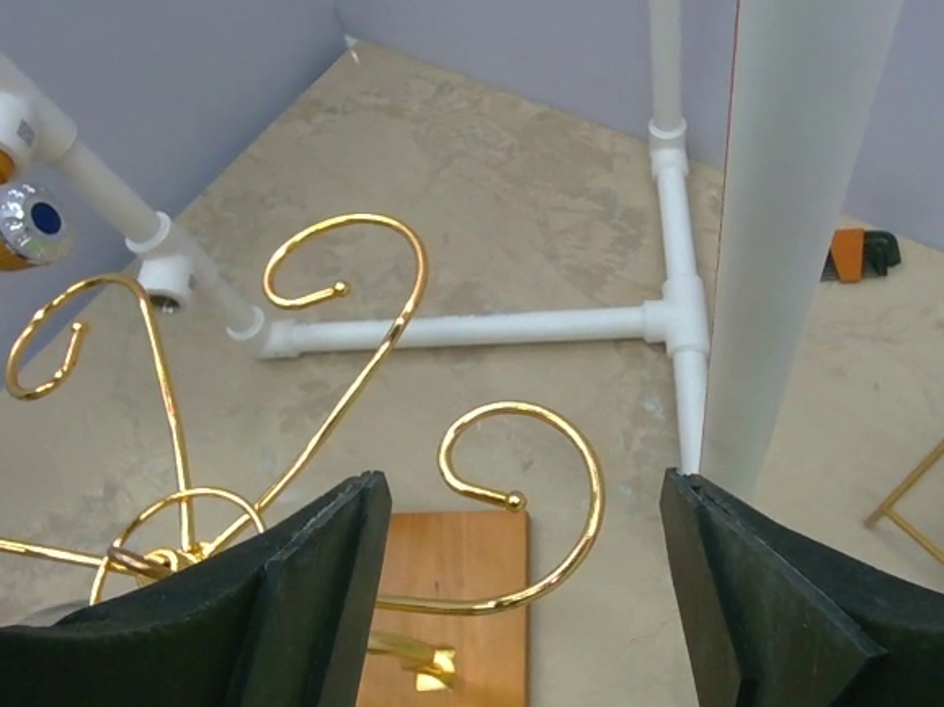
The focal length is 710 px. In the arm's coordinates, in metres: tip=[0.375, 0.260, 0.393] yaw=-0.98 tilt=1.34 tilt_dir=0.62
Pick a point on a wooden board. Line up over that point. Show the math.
Wooden board: at (458, 552)
Where the gripper would land: (622, 657)
Offset right in the image ≈ -0.110 m
Offset up in the image ≈ 0.070 m
Image right, in the arm's axes = (cos(yaw), sin(yaw)) = (cos(-0.98), sin(-0.98)) = (0.557, -0.830)
Image up, in the arm's axes = (-sin(yaw), cos(yaw)) = (0.830, 0.557)
Move = offset right * image right + offset up * image up = -0.110 * (0.557, -0.830) + 0.070 * (0.830, 0.557) = (-0.003, 0.130) m
Goal = tip + move = (0.375, 0.260) + (-0.003, 0.130) = (0.372, 0.390) m
Distance to move = sqrt((-0.003)^2 + 0.130^2) = 0.130 m
Lined up before moving (within 0.02 m)? 0.130 >= 0.02, so no
